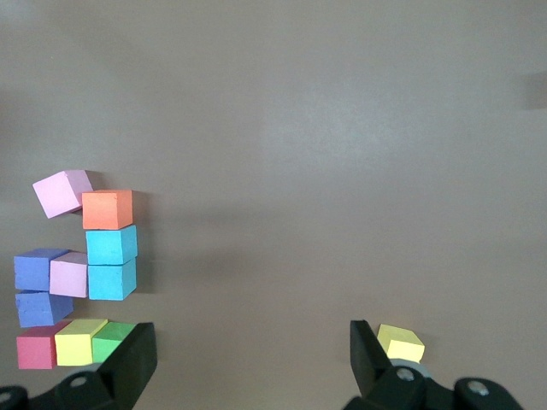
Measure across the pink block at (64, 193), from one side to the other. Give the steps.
Physical span ~ 6.5 cm
Edge pixels: (57, 173), (72, 211)
Span in pixels = sqrt((72 - 57)**2 + (211 - 173)**2) = 41 px
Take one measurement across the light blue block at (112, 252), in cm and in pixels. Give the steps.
Physical span ~ 5.9 cm
Edge pixels: (110, 231), (114, 265)
Span in pixels = sqrt((114 - 110)**2 + (265 - 231)**2) = 34 px
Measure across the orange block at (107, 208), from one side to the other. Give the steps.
Physical span ~ 6.6 cm
Edge pixels: (107, 190), (107, 229)
Span in pixels = 229 - 190 = 39 px
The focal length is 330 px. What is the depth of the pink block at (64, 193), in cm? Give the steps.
Depth = focal length * physical span / span in pixels = 330 * 6.5 / 41 = 52.3 cm
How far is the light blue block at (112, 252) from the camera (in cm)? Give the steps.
Depth = focal length * physical span / span in pixels = 330 * 5.9 / 34 = 57.3 cm
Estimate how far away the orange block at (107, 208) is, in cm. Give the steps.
Depth = focal length * physical span / span in pixels = 330 * 6.6 / 39 = 55.8 cm
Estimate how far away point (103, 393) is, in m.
0.10
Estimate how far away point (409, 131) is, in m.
0.59
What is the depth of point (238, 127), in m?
0.59
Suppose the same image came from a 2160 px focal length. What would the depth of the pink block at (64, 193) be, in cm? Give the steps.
Depth = focal length * physical span / span in pixels = 2160 * 6.5 / 41 = 342.4 cm
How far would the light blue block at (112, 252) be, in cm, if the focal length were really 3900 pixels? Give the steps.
Depth = focal length * physical span / span in pixels = 3900 * 5.9 / 34 = 676.8 cm
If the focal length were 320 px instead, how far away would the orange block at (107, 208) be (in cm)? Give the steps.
Depth = focal length * physical span / span in pixels = 320 * 6.6 / 39 = 54.2 cm
